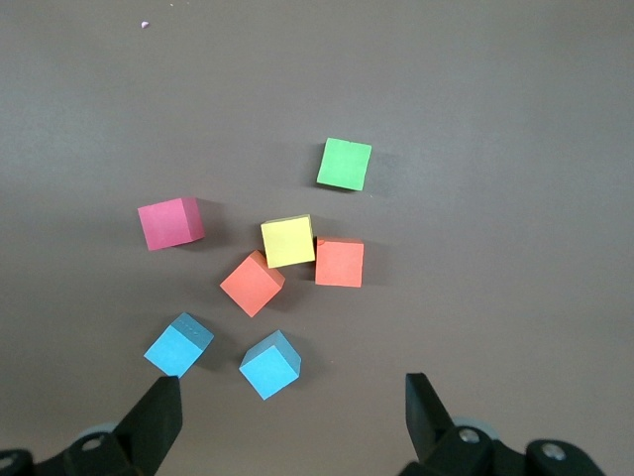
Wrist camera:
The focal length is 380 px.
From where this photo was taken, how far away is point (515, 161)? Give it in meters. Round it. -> About 0.54 m.
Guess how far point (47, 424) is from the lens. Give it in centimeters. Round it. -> I'd say 60 cm.
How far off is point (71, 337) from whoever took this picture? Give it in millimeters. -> Approximately 581 mm.
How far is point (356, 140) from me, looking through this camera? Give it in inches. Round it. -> Around 21 in.
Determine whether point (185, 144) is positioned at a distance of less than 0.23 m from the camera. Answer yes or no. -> no
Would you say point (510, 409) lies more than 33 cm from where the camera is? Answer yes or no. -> yes
